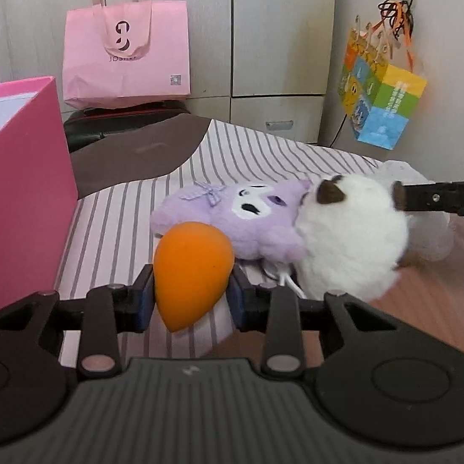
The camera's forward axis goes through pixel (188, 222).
quick one: x, y, z of the orange sponge from the camera in cm? axes x forward, y left, z up.
=> (13.4, -0.2, -2.8)
